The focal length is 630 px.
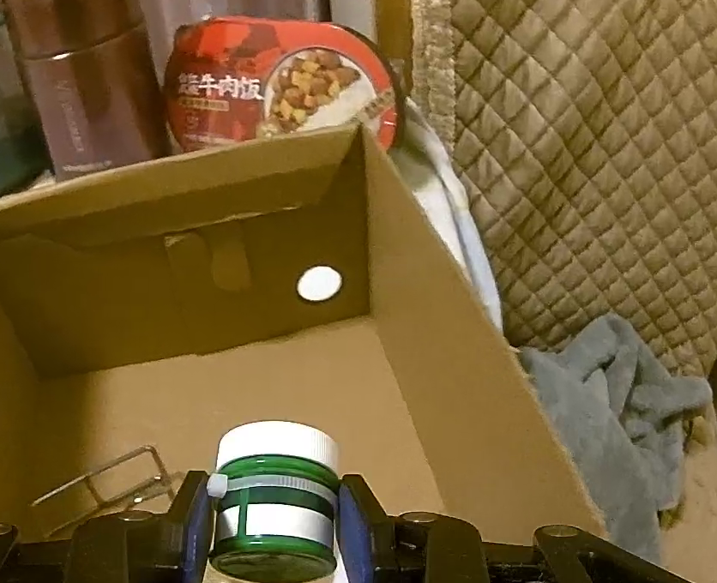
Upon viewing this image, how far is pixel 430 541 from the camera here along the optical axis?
88 mm

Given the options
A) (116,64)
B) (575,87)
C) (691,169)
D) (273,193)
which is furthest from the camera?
(691,169)

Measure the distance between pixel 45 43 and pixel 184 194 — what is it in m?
0.241

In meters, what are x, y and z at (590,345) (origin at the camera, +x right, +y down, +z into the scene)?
(0.241, 0.053, 0.633)

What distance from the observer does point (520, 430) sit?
191mm

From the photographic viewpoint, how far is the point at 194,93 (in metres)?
0.506

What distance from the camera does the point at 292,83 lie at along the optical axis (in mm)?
471

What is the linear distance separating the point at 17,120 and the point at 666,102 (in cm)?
60.0

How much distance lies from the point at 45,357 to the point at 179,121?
0.847ft

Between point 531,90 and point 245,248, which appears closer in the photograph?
point 245,248

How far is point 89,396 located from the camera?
349mm

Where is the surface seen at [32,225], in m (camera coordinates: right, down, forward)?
(-0.161, -0.035, 0.290)

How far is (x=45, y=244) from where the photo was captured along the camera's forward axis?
0.299 m

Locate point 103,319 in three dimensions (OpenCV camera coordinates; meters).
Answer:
(-0.142, 0.015, 0.339)

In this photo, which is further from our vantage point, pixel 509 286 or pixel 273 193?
pixel 509 286

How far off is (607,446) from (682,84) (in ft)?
1.129

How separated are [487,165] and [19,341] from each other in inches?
16.40

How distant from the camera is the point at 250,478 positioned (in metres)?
0.125

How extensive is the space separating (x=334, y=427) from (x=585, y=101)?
38.8cm

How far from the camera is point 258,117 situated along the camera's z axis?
1.619 feet

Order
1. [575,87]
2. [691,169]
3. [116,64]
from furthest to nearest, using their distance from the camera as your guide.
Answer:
[691,169]
[575,87]
[116,64]

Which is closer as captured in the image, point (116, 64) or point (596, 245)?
point (116, 64)

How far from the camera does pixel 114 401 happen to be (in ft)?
1.137
